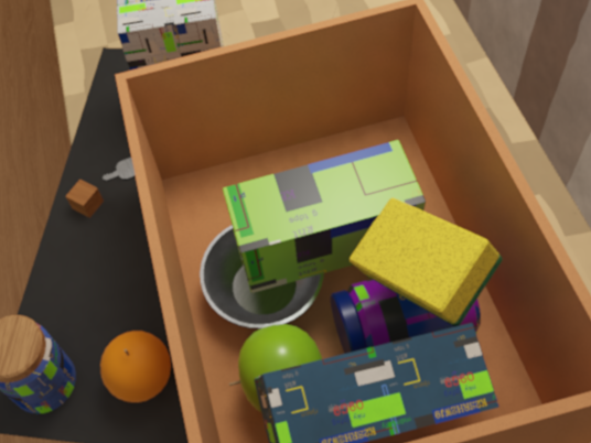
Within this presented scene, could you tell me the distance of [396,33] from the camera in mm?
737

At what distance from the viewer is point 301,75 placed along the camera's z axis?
0.748 metres

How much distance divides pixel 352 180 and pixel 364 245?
7.3 centimetres

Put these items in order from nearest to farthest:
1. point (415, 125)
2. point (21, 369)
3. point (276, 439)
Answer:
point (276, 439)
point (21, 369)
point (415, 125)

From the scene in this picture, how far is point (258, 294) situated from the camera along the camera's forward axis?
0.742 meters

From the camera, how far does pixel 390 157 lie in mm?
669

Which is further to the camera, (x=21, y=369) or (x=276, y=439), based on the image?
(x=21, y=369)

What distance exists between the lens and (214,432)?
634 mm

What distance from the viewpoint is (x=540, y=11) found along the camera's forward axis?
1.121m

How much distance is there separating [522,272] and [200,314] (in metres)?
0.304

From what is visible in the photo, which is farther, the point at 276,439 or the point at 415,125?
the point at 415,125

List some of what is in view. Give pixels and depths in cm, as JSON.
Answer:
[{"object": "jar", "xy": [25, 364], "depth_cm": 61.8}, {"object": "block", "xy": [85, 198], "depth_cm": 79.1}, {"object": "box", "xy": [374, 392], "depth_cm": 53.9}]

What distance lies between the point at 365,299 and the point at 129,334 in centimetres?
21.6

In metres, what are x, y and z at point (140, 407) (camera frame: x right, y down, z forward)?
(-0.145, 0.174, 0.695)

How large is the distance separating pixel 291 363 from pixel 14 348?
0.776 ft

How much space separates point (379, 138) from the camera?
0.839 metres

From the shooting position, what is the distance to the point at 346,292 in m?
0.674

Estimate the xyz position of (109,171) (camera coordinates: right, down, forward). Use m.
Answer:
(-0.212, -0.057, 0.839)
